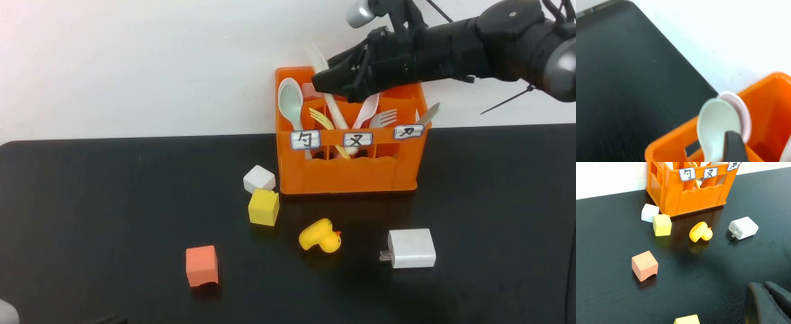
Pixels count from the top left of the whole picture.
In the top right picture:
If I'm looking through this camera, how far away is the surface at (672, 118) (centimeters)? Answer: 35.7 centimeters
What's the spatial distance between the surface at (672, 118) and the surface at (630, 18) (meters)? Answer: 0.281 meters
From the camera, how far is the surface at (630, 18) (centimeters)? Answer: 53.4 centimeters
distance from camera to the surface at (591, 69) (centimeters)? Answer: 43.8 centimeters
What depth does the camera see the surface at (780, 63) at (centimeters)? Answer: 23.4 centimeters
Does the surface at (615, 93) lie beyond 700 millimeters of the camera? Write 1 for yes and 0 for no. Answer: 0
